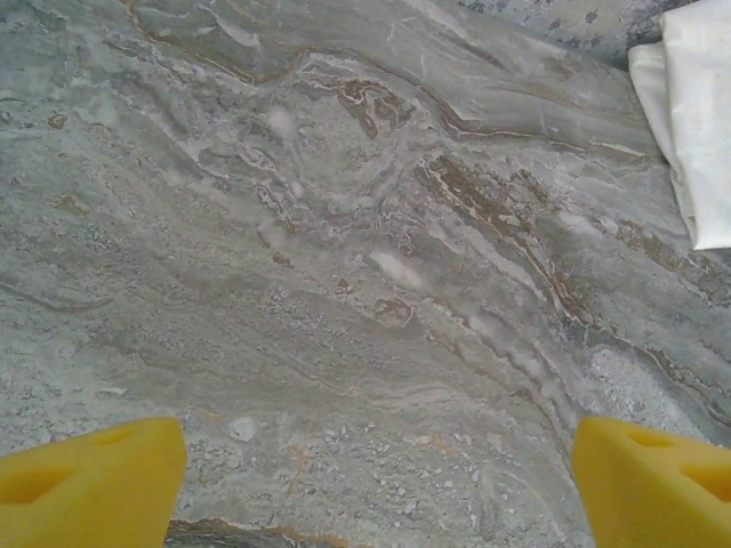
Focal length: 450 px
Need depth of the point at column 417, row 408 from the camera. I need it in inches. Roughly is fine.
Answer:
Roughly 9 inches.
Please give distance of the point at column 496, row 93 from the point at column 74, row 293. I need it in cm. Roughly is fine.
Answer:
Around 31 centimeters, point to point.
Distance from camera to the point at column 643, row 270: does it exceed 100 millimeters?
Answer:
Yes.
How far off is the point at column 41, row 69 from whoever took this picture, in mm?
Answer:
The camera is 222 millimeters from the point at column 41, row 69.
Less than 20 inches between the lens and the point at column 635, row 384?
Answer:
Yes.
